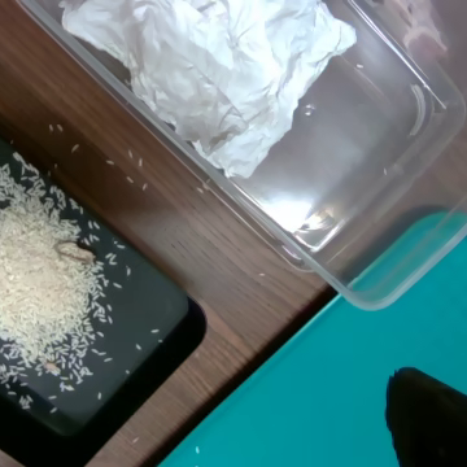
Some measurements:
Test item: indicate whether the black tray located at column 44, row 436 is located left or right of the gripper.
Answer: Left.
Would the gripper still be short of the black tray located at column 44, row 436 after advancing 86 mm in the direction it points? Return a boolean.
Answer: True
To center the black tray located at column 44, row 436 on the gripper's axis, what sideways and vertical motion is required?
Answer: Left: 124 mm and down: 245 mm.
